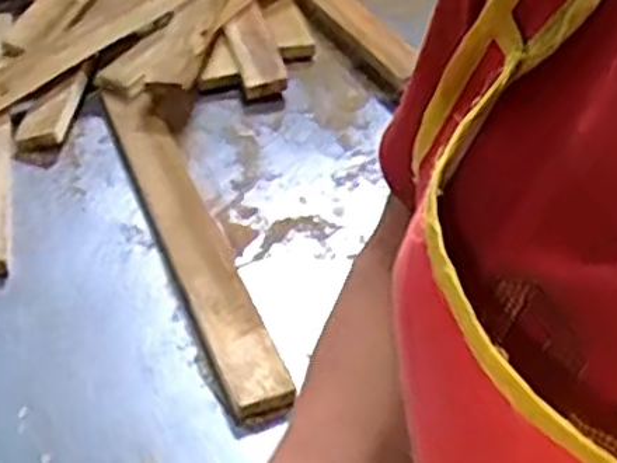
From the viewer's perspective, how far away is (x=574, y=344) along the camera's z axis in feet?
0.780

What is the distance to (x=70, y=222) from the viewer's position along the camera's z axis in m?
0.863

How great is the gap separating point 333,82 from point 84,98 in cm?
29.4

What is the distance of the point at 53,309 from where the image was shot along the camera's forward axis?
0.772 metres

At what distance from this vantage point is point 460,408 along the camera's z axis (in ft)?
0.884

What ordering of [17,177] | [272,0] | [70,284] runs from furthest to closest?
1. [272,0]
2. [17,177]
3. [70,284]

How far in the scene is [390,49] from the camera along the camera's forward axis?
1303 mm

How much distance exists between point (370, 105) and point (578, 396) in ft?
2.716

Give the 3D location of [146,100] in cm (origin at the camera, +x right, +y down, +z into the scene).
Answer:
(-18.8, -15.2, 102.3)

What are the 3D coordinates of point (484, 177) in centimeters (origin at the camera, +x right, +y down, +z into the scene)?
(5.3, -1.6, 26.7)

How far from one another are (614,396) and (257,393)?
1.547 ft

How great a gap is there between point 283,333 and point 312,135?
1.054 feet

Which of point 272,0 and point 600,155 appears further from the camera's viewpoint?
point 272,0

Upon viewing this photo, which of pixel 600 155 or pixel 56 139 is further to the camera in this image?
pixel 56 139

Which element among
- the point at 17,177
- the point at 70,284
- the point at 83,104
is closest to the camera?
the point at 70,284

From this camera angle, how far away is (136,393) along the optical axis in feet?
2.283

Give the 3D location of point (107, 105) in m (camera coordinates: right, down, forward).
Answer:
(-0.236, -0.147, 1.032)

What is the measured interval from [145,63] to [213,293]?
36.0 cm

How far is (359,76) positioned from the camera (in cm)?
109.8

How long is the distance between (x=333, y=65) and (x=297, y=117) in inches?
4.41

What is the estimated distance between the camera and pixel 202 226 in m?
0.852

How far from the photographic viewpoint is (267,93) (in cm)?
104.2

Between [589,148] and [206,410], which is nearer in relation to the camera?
[589,148]
